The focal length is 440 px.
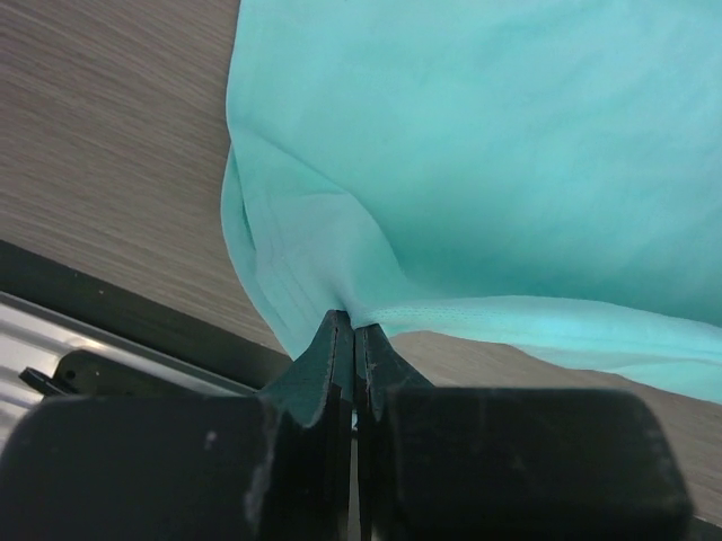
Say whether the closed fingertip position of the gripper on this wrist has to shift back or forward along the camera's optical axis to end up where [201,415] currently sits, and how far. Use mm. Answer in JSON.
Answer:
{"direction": "back", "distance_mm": 116}

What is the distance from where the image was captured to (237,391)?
326 mm

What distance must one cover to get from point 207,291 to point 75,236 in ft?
0.30

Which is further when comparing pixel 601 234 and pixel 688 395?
pixel 688 395

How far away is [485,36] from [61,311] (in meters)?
0.36

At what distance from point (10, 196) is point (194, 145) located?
12.1 centimetres

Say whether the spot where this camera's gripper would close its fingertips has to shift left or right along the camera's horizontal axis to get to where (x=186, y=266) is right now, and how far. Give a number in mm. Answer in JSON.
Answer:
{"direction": "left", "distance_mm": 118}

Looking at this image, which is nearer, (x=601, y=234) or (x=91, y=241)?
(x=91, y=241)

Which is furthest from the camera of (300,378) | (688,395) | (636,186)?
(688,395)

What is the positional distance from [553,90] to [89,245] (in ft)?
1.14

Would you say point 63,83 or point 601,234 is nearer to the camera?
point 63,83

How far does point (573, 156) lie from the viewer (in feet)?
1.11

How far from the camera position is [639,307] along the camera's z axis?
0.37 metres

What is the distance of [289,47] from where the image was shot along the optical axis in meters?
0.29

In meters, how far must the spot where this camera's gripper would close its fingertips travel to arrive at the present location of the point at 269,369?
0.20

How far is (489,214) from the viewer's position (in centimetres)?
33.7

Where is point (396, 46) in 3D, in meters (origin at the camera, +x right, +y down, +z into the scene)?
(0.024, -0.157, 0.306)

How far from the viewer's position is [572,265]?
35.4cm

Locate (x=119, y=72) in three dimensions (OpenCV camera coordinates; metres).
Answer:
(-0.157, -0.129, 0.283)

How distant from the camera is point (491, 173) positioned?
0.33m

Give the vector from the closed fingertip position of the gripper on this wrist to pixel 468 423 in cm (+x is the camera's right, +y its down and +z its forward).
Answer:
(1.1, -0.7, -11.6)

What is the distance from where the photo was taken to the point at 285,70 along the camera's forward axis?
297 mm

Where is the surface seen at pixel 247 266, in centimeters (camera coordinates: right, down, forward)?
(-7.7, -0.4, 29.8)

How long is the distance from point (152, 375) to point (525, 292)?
0.29 meters

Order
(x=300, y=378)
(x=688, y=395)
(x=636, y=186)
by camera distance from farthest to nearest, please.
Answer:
1. (x=688, y=395)
2. (x=636, y=186)
3. (x=300, y=378)

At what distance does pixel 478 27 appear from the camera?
1.024ft

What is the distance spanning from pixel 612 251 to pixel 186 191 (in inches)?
12.97
